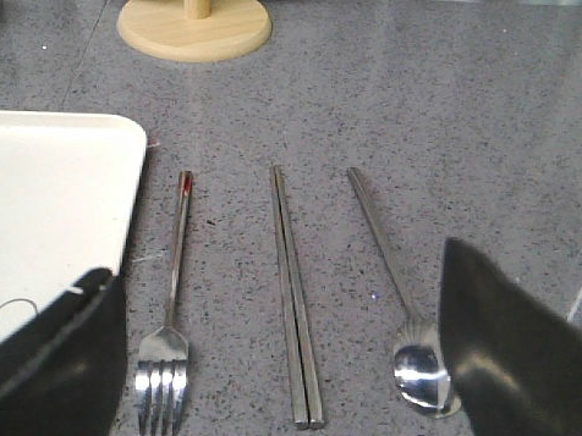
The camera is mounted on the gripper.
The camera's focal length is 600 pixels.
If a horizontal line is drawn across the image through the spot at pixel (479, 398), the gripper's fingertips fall above it.
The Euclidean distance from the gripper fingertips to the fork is 207 millimetres.
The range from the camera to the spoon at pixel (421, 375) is 303 millimetres.
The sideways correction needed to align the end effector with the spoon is 69 millimetres to the right.
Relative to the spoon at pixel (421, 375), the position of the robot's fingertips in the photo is higher.
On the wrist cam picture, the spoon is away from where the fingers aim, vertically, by 145 millimetres down.
